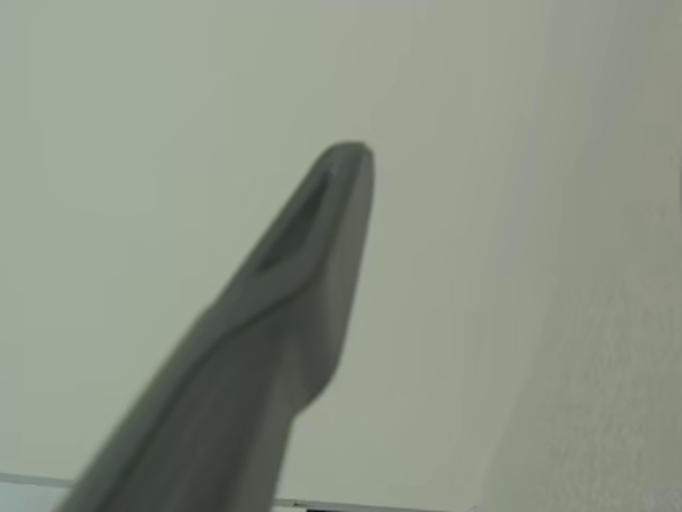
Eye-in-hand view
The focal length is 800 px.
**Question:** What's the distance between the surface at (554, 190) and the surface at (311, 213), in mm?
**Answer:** I get 767 mm.

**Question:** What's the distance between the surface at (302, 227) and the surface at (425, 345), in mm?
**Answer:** I get 938 mm.

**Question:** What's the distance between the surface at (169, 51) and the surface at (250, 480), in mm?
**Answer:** I get 751 mm.

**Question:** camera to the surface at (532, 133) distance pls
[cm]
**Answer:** 78.2 cm from the camera.

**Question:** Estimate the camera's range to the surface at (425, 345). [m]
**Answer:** 1.018 m or so.

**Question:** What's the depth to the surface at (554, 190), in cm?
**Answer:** The depth is 82.5 cm.

